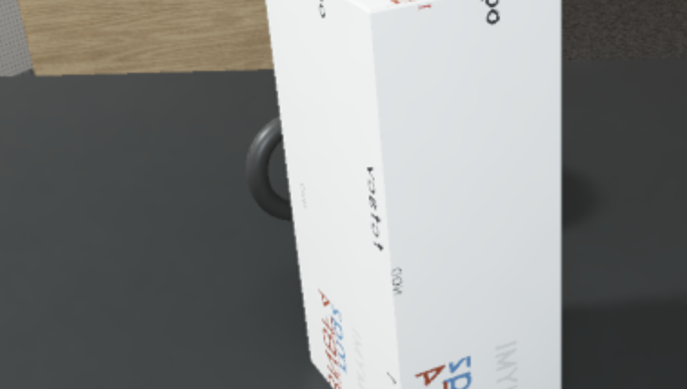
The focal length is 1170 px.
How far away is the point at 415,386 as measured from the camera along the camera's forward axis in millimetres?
390

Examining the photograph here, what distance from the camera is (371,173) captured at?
362 mm

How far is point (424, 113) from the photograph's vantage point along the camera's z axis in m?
0.35

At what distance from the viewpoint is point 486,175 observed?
0.37m

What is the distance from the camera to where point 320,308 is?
44.9 cm

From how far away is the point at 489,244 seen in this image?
380 millimetres

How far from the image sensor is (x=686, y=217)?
1.845ft
